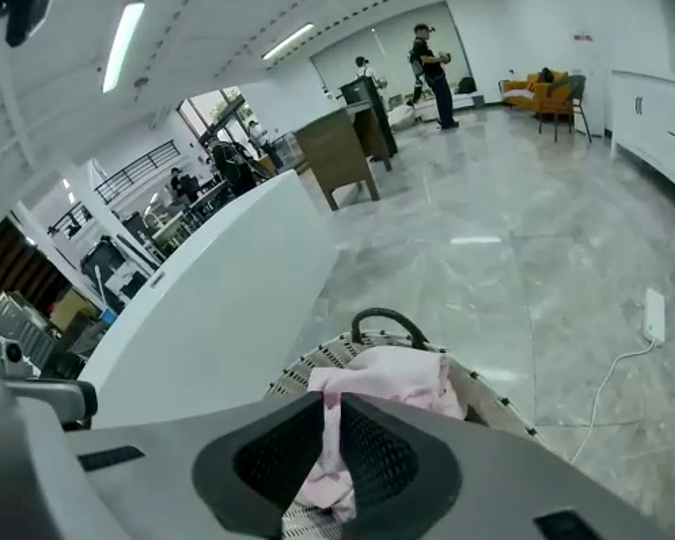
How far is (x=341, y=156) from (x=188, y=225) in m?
3.073

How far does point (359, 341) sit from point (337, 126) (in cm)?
155.1

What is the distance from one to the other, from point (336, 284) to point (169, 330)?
2.590 feet

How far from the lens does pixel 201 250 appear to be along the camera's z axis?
0.596 m

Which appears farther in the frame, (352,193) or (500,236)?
(352,193)

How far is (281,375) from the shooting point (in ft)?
1.101

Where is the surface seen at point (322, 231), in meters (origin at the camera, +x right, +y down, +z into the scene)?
(-0.084, -0.221, 1.163)

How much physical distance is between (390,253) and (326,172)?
38.13 inches

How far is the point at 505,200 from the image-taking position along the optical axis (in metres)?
1.023

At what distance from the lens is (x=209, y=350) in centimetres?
55.9

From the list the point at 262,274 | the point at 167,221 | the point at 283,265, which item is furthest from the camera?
the point at 167,221

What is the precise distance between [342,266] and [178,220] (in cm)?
298.8

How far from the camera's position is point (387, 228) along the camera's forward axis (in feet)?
4.243

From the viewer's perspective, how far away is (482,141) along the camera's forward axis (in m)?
1.875

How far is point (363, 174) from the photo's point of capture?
1.544 m

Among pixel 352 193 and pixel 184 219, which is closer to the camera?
pixel 352 193

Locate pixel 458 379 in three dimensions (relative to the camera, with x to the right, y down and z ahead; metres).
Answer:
(0.168, 0.146, 0.236)

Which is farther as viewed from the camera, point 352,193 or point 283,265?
point 352,193

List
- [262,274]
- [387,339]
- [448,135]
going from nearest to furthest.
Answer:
[387,339] < [262,274] < [448,135]

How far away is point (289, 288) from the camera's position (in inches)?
35.59

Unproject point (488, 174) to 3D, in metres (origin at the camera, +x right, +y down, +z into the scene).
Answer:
(1.132, -0.744, 1.310)

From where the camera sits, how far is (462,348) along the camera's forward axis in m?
0.582

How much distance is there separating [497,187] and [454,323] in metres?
1.094
